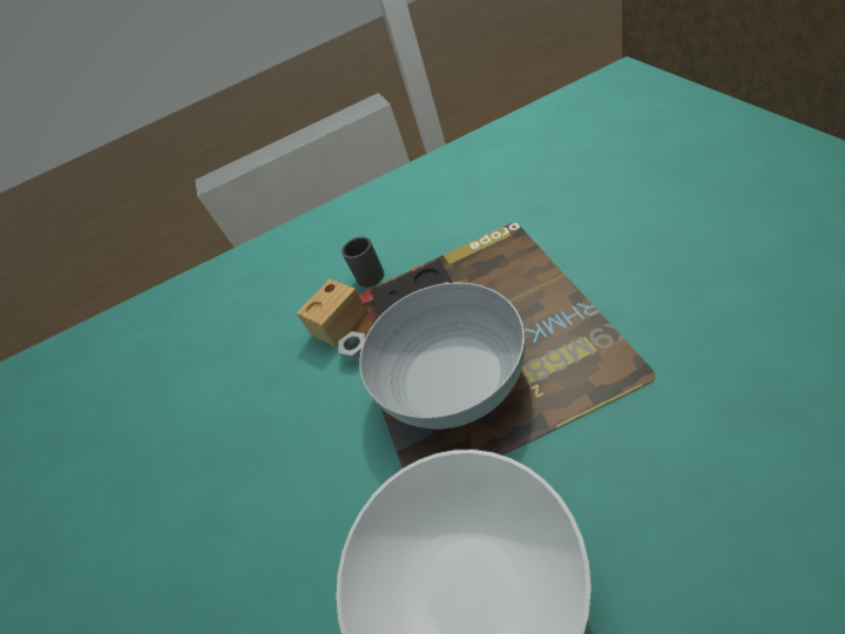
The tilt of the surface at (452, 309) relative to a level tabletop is 60 deg.
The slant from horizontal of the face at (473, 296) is 79 deg.
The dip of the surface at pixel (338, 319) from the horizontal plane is 90 deg.
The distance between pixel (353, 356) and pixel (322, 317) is 0.061m.
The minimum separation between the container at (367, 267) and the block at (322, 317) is 0.032m.
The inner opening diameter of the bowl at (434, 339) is 0.162m.
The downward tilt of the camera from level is 45 deg.
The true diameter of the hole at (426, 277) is 0.032m.
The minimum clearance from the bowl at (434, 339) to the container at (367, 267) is 0.113m.
